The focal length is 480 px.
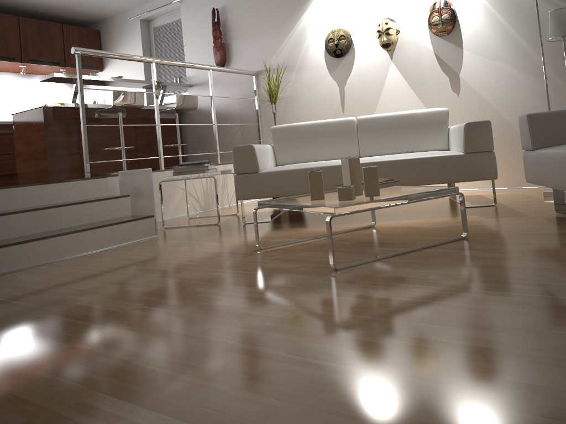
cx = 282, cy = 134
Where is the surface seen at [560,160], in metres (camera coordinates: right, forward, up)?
(1.27, 2.21, -0.12)

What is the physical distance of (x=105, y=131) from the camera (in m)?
5.45

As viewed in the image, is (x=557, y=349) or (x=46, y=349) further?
(x=46, y=349)

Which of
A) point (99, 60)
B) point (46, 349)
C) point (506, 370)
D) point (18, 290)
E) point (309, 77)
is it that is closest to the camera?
point (506, 370)

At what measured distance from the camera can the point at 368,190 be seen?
7.27ft

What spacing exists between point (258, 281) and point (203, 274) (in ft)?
1.06

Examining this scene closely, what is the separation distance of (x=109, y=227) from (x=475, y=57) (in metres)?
3.33

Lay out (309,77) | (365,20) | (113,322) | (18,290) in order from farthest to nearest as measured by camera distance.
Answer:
(309,77)
(365,20)
(18,290)
(113,322)

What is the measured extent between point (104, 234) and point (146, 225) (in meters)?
0.33

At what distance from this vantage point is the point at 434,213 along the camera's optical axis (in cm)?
316

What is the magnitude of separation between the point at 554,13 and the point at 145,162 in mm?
4494

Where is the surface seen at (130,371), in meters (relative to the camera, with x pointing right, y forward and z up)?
(-0.37, 1.16, -0.57)

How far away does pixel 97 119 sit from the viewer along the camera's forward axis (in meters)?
5.38

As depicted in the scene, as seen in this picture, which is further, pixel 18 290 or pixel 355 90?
pixel 355 90

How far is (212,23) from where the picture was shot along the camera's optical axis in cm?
603

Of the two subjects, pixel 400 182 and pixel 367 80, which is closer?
pixel 400 182

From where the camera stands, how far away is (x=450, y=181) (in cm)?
319

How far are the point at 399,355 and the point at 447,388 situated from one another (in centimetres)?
17

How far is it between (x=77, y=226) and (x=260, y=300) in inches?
77.5

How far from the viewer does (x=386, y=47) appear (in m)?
4.70

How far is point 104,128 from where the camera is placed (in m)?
5.44

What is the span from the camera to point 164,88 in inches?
242

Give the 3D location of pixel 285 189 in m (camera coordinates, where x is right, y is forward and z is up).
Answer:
(0.02, 3.38, -0.38)
